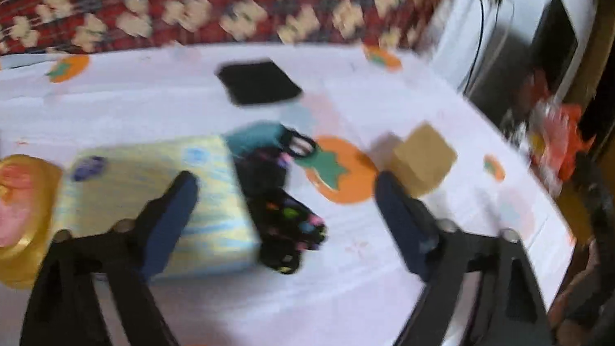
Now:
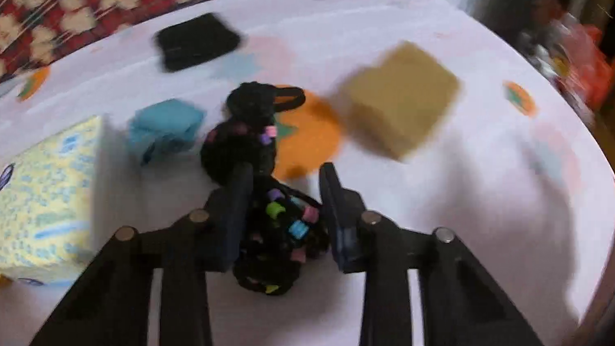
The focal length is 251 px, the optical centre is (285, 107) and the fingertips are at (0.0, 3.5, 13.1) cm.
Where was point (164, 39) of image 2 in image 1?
[229, 73]
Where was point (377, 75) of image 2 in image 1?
[411, 144]
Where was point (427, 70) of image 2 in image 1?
[439, 144]
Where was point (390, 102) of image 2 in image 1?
[418, 162]
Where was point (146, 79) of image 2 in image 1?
[214, 106]
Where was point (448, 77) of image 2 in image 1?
[450, 150]
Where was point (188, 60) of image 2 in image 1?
[254, 99]
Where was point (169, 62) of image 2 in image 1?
[235, 97]
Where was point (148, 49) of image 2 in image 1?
[209, 77]
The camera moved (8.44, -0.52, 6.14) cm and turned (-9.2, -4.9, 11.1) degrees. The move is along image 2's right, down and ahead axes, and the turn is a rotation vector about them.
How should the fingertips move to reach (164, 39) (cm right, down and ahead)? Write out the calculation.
Match in image 1: (229, 73)
Lens distortion: too large to triangulate
Estimated depth: about 26.4 cm
Right of the camera: about -14.2 cm
Down from the camera: about -8.1 cm
Offset = (right, down, depth) - fingertips = (-14.2, -8.1, 26.4) - (0.0, 3.5, 13.1) = (-14.2, -11.6, 13.3) cm
Is that point where the fingertips would close? no
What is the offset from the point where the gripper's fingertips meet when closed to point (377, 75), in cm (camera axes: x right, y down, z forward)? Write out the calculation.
Match in image 1: (411, 144)
Lens distortion: too large to triangulate
Estimated depth: about 15.1 cm
Right of the camera: about 5.9 cm
Down from the camera: about -2.0 cm
Offset = (right, down, depth) - fingertips = (5.9, -2.0, 15.1) - (0.0, 3.5, 13.1) = (5.9, -5.5, 2.0) cm
Is that point where the fingertips would close? no
